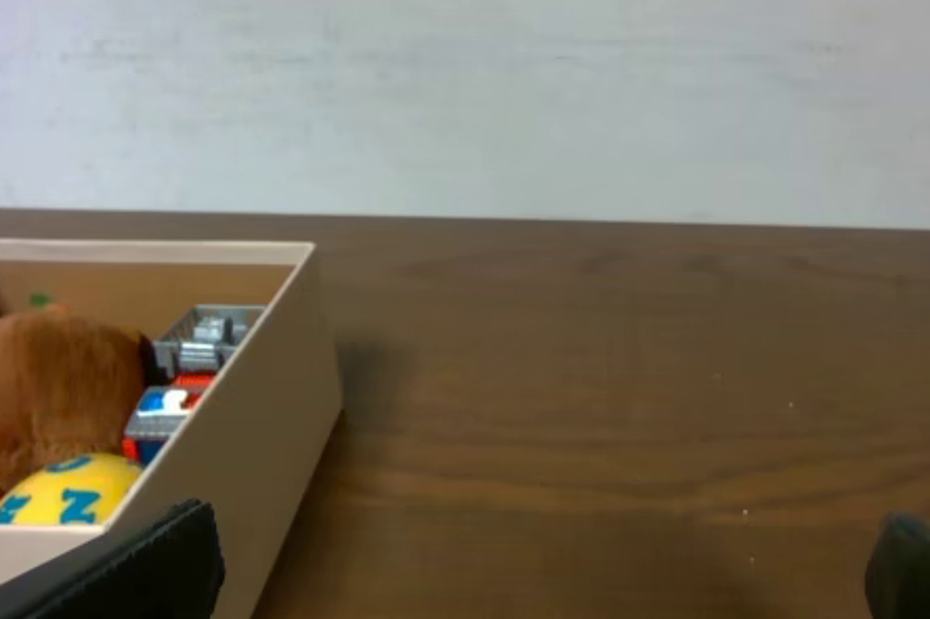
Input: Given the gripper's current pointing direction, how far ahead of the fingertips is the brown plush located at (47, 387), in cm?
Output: 16.4
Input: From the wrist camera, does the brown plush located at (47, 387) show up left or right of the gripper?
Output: left
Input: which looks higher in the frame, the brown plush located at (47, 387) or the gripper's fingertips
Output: the brown plush located at (47, 387)
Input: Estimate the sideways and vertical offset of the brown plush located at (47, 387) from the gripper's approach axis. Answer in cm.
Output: left by 19.9 and down by 7.0
